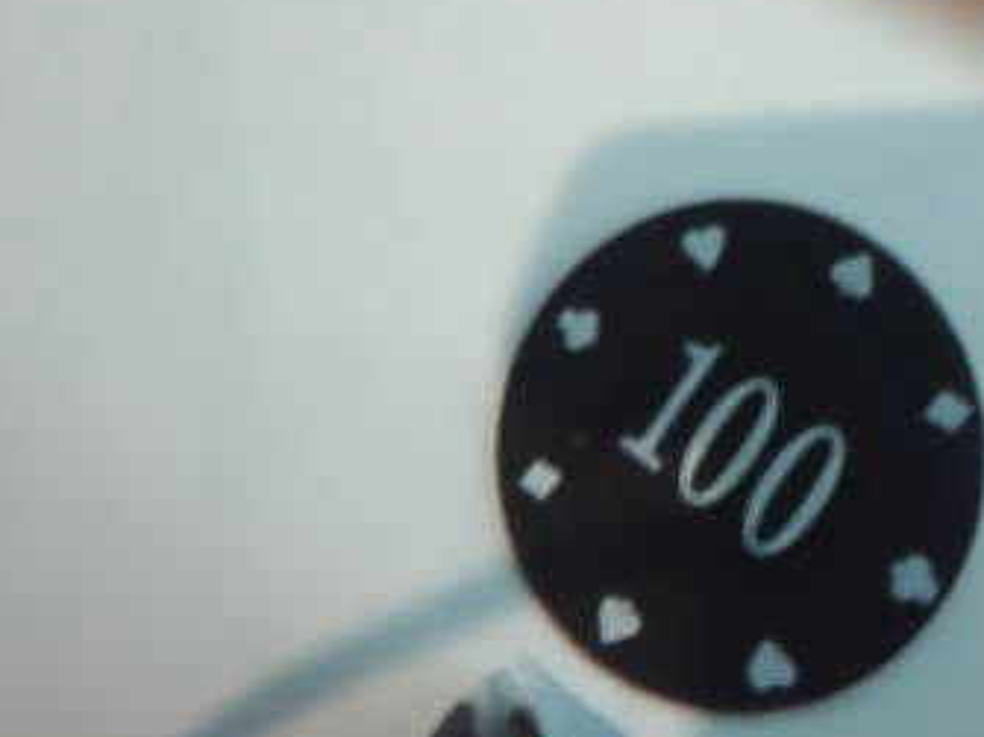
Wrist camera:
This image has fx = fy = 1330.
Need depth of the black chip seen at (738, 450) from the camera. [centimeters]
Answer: I'd estimate 10.5 cm.
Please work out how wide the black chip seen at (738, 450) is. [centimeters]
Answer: About 3.9 cm.
